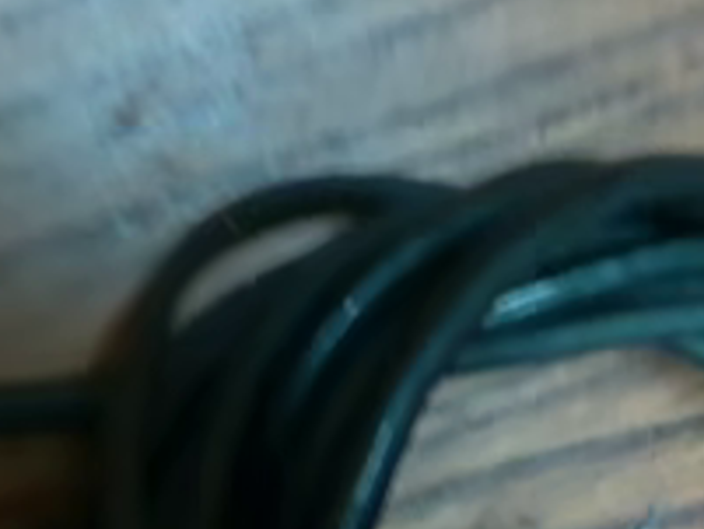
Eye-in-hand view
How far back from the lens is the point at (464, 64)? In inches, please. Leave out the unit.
4.9

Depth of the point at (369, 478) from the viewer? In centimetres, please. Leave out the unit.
9.6

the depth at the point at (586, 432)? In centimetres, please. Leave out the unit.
12.6

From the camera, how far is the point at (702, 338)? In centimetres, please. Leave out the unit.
11.6

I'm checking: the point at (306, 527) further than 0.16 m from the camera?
No.

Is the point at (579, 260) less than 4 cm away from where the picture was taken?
No.

